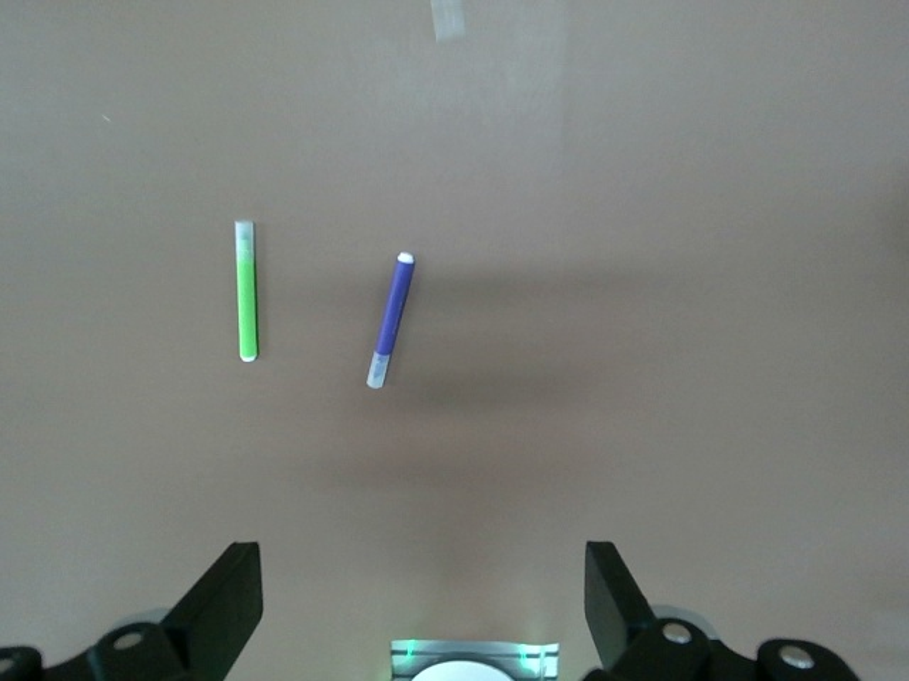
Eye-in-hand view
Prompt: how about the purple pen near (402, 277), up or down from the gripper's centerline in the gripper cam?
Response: To face the purple pen head-on, the arm should shift in its camera frame up.

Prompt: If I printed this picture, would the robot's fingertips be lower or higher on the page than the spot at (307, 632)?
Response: The robot's fingertips are higher in the picture.

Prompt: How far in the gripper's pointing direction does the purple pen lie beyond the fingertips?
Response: Depth-wise, along the approach, the purple pen lies in front of the fingers by 33.7 cm.

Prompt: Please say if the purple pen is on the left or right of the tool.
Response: In this image, the purple pen sits on the gripper's left.

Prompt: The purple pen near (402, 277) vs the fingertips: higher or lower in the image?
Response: In the image, the purple pen near (402, 277) appears higher than the fingertips.

